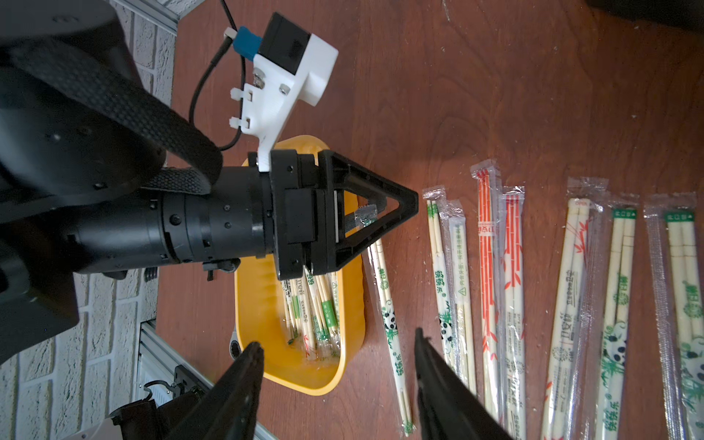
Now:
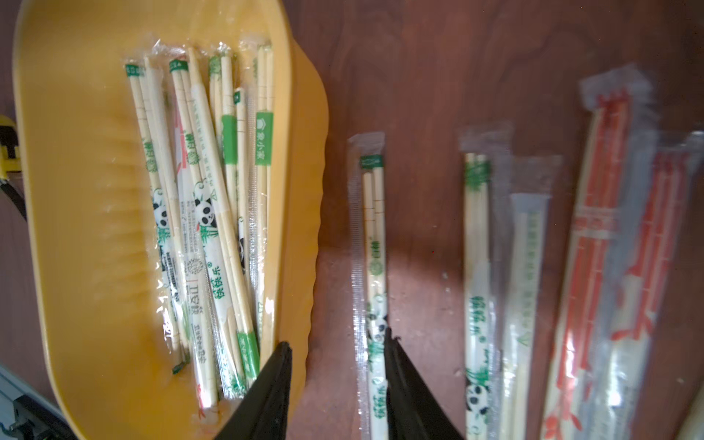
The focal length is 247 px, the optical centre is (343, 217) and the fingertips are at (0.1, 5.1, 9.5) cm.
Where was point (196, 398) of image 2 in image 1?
[304, 348]
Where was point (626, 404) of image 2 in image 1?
[516, 324]
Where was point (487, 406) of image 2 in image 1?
[451, 336]
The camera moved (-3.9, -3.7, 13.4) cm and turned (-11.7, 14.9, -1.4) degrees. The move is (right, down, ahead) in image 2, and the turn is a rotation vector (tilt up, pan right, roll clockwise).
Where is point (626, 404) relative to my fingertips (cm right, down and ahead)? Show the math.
Match in image 1: (516, 324)
Lens distortion: small
Corrected for the turn = (516, 324) rotated by (11.7, -14.9, 1.4) degrees = (425, 262)
Parallax in x = 425 - 626 = -201 px
Pixels from centre = 425 - 343 = 82 px
Depth = (focal length * move right - pixels from centre * move ahead) / parallax = (247 * (-3.9) - 82 * 13.4) / (-201) = (-963.3 - 1098.8) / (-201) = -2062.1 / (-201) = 10.3 cm
Right of the camera: about 11.8 cm
Down from the camera: about 7.3 cm
From the fingertips = (right, down, depth) - fingertips = (11.8, 7.3, 10.3) - (0.1, 5.1, 9.5) = (11.7, 2.2, 0.8) cm
Is that point where the fingertips would close? no
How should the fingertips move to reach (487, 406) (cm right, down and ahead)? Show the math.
Match in image 1: (451, 336)
Lens distortion: small
Corrected for the turn = (451, 336) rotated by (11.7, -14.9, 1.4) degrees = (374, 274)
Parallax in y = 274 - 406 = -132 px
Pixels from centre = 274 - 217 = 57 px
Depth = (focal length * move down - pixels from centre * move ahead) / parallax = (247 * (-3.7) - 57 * 13.4) / (-132) = (-913.9 - 763.8) / (-132) = -1677.7 / (-132) = 12.7 cm
Right of the camera: about 7.5 cm
Down from the camera: about 9.1 cm
From the fingertips = (right, down, depth) - fingertips = (7.5, 9.1, 12.7) - (0.1, 5.1, 9.5) = (7.4, 4.0, 3.2) cm
Is that point where the fingertips would close? no
